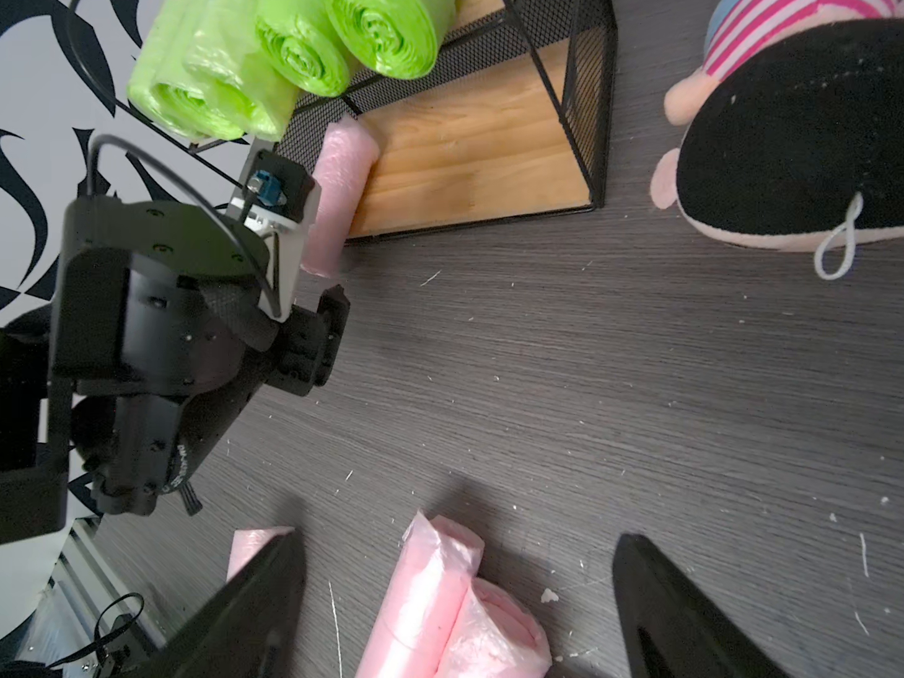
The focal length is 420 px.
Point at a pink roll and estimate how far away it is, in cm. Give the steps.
Position in the image: (435, 570)
Edges: (385, 596), (454, 621)
Size in the image = √((454 − 385)² + (621 − 596)²) = 73 px
Real size ≈ 4.5 cm
Depth = focal length × real size / size in the image = 420 × 4.5 / 73 = 25.9 cm
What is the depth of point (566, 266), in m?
0.308
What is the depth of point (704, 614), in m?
0.067
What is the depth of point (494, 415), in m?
0.302
